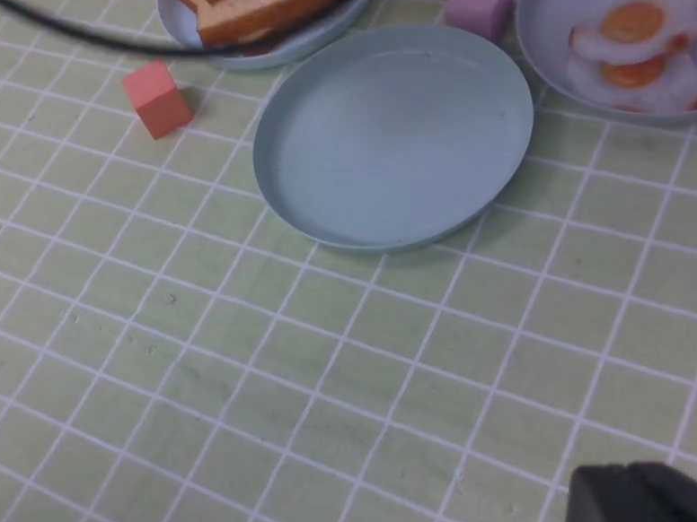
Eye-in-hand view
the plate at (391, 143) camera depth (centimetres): 55.7
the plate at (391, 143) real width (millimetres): 181
